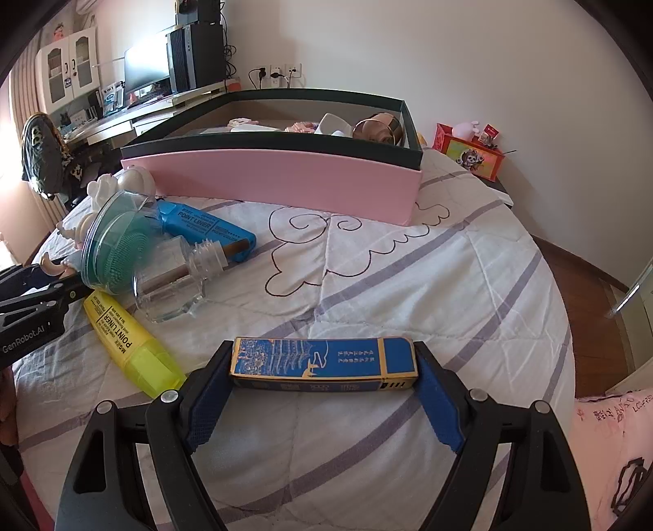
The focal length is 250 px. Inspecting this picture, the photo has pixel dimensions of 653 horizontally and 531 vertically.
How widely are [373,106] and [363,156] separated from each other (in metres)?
0.232

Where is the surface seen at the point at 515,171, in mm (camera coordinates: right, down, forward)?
(1120, -625, 1034)

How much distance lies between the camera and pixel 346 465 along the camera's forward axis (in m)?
0.080

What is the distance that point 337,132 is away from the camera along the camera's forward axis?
174 millimetres

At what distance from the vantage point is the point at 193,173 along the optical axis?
179mm

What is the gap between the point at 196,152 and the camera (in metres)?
0.162

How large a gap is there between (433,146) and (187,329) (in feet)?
4.502

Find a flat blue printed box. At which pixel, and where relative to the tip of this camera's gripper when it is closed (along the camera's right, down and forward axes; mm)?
(322, 363), offset (-1, -3, -32)

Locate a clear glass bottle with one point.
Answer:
(176, 286)

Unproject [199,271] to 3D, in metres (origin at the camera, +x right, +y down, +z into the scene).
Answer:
(-0.068, -0.005, 0.130)

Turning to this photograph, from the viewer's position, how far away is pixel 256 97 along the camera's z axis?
31.2 cm

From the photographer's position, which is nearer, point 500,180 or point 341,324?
point 341,324

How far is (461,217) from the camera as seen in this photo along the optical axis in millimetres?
186

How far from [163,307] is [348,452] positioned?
120mm

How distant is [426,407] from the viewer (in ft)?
0.280

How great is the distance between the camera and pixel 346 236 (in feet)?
0.541

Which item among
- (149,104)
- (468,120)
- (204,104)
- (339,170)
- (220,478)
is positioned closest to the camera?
(220,478)

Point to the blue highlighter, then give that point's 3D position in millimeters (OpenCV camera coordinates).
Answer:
(203, 228), at (-79, -34, 153)

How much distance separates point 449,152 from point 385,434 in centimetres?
120.8

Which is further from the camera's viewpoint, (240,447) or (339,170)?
(339,170)
